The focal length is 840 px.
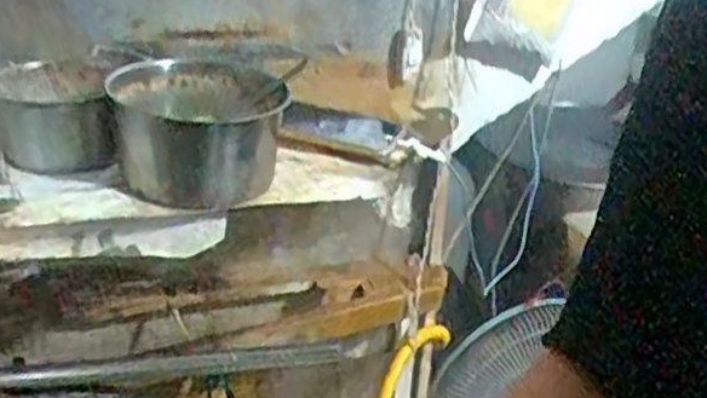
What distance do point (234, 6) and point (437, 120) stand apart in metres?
0.261

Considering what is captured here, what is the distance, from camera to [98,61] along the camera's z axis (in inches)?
30.79

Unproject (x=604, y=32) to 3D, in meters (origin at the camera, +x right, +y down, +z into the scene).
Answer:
(0.282, -0.187, 0.945)

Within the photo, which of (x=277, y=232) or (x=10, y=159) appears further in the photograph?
(x=277, y=232)

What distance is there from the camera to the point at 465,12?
875 mm

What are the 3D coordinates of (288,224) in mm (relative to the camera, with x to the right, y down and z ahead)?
(-72, 28, 937)

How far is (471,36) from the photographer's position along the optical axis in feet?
2.893

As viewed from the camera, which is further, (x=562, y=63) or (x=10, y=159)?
(x=562, y=63)

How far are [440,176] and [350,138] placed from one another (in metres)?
0.111

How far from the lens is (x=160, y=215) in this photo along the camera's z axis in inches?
29.29

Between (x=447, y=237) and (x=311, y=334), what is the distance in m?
0.203

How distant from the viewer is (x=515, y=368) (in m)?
1.218

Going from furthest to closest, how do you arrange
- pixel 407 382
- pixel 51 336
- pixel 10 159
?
pixel 407 382 > pixel 51 336 > pixel 10 159

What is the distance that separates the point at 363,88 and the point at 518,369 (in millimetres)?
535

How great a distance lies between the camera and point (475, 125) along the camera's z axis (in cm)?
94.1

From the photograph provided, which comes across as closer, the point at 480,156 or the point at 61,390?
the point at 61,390

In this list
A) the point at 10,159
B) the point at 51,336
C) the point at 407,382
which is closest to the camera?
the point at 10,159

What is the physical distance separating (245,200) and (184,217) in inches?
2.25

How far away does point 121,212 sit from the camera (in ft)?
2.424

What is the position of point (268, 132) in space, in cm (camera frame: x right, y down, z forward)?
(-7.4, -5.8, 72.6)

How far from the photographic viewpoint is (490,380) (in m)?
1.202

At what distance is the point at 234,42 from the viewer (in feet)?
2.665

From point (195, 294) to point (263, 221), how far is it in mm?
112
